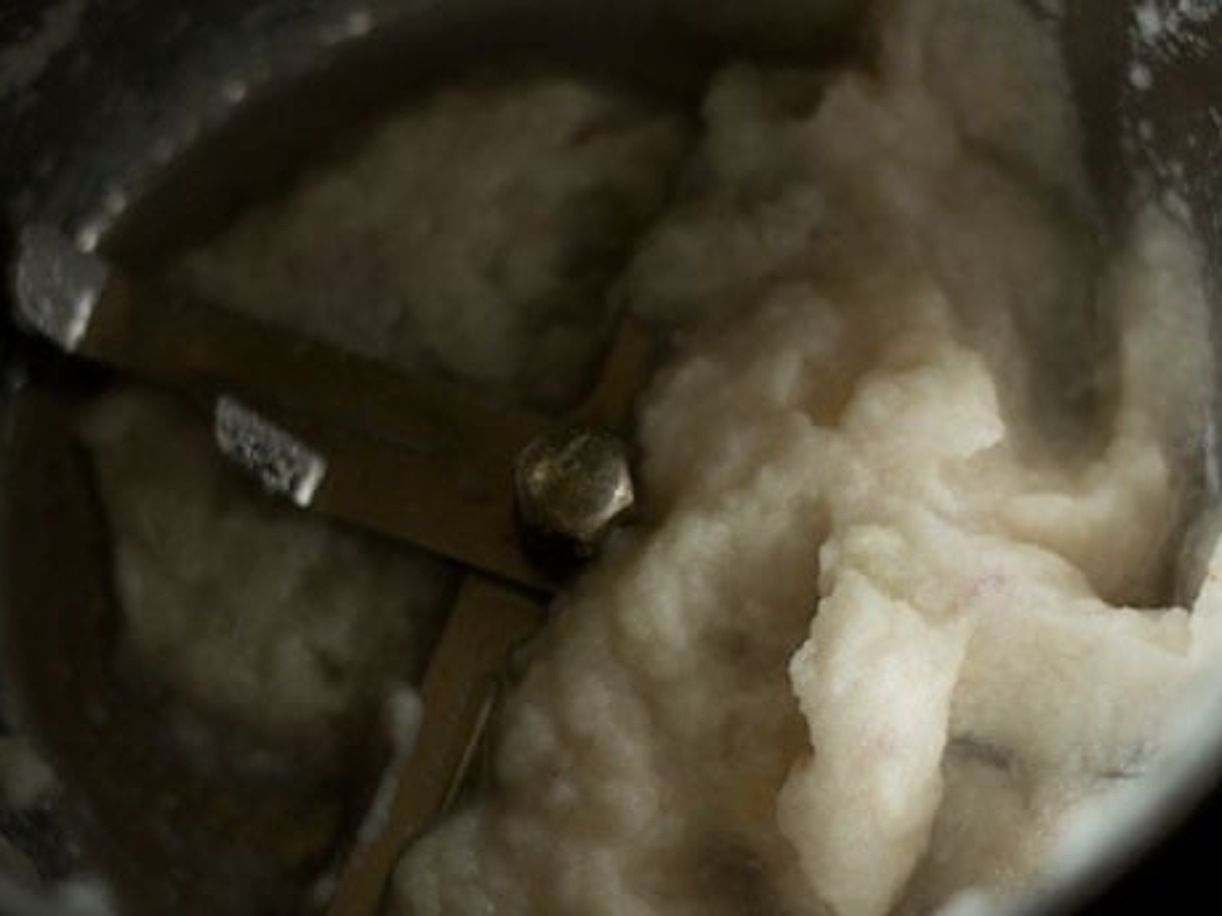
> At what distance from the camera does the blade nut appear in cm? Reply in plain English.
Depth: 36.1 centimetres.
> I'd like to know the distance between the spot at pixel (674, 874) and the blade located at (304, 408). Report lengths in cm. Reply in plain English.
roughly 6.4 centimetres
> How far off is the blade located at (304, 408) from whoever took this picture in cm? Reply in plain English.
About 37.9 centimetres.
